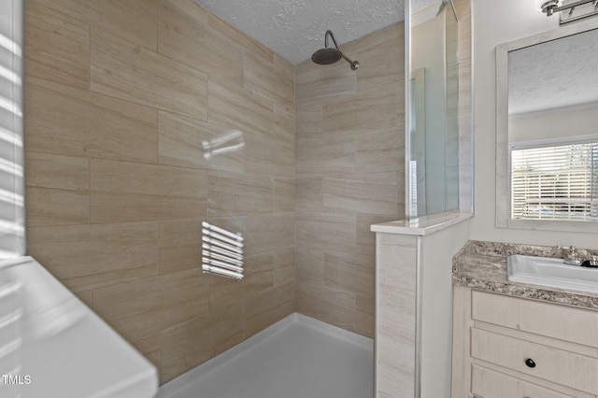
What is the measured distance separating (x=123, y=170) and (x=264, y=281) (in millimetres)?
1327

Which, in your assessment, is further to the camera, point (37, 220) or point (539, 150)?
point (539, 150)

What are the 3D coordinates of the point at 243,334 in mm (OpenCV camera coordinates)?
(-415, 1008, 2053)

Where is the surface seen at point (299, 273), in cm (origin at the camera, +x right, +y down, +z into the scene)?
(0, 69, 255)

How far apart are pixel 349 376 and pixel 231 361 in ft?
2.68

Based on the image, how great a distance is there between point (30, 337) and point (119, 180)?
45.9 inches

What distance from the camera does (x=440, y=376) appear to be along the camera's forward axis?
1.15 metres

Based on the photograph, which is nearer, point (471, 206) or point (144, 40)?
point (144, 40)

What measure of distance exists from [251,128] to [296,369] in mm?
1764

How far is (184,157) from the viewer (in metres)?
1.68

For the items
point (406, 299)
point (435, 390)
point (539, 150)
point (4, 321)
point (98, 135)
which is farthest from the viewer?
point (539, 150)

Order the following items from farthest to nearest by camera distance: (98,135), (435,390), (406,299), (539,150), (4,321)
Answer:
(539,150) > (98,135) > (435,390) > (406,299) > (4,321)

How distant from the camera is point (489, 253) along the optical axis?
171 centimetres

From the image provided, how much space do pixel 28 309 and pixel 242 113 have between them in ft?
5.81

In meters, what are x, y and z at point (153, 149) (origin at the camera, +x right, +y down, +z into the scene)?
(-0.81, -0.27, 1.54)

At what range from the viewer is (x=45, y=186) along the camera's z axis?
1170 millimetres

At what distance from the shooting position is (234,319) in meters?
1.99

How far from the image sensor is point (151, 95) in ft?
5.02

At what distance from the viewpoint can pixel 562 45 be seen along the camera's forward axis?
4.97 ft

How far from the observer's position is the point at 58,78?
1205 mm

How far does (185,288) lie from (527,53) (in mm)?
2473

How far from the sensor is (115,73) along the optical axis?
138 cm

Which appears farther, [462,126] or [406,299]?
[462,126]
